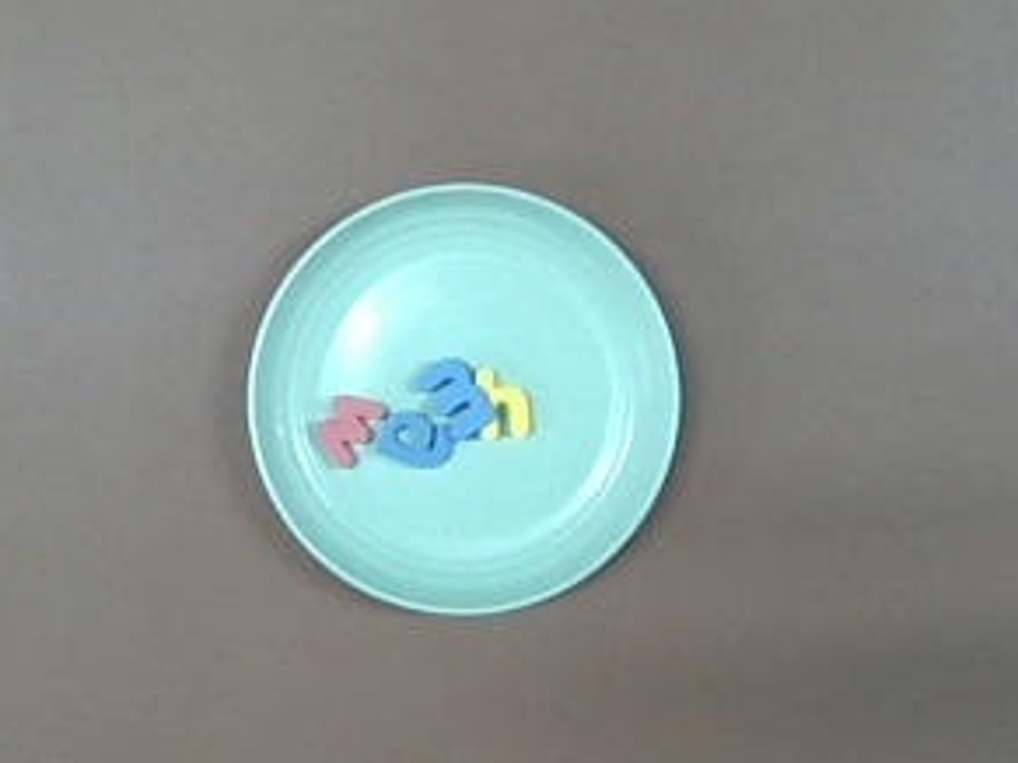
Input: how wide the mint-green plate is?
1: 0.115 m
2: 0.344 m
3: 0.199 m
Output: 3
